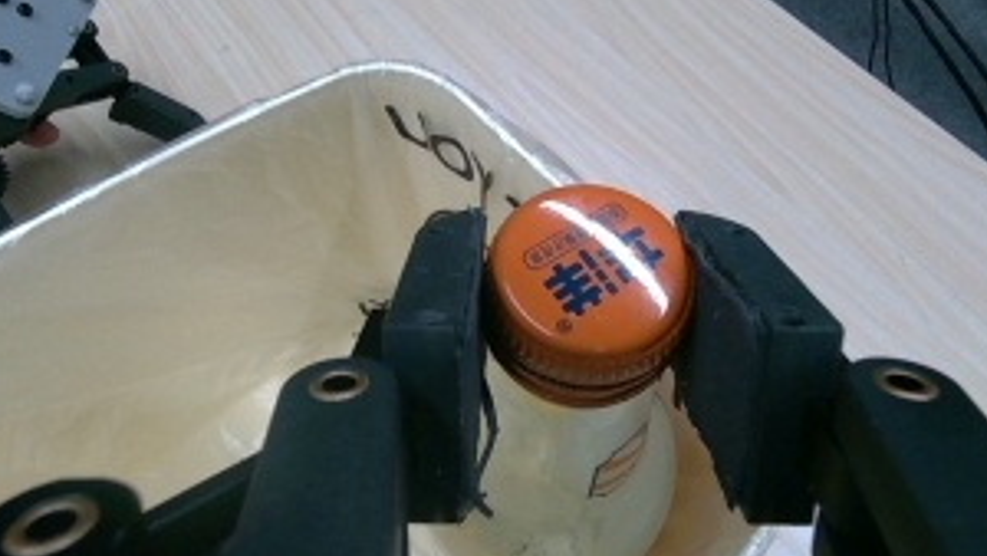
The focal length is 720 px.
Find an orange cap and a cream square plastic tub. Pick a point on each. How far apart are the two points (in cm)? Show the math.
Orange cap: pixel (590, 281), depth ≈ 8.9 cm
Cream square plastic tub: pixel (90, 353), depth ≈ 19.8 cm
Offset in the image plane ≈ 13.1 cm
Depth offset = 19.8 - 8.9 = 10.9 cm
Total distance = √(offset in the image plane² + depth offset²) = √(13.1² + 10.9²) = 17.0 cm
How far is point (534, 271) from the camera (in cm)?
9.0
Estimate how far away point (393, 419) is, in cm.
6.5
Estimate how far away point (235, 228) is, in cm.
21.0
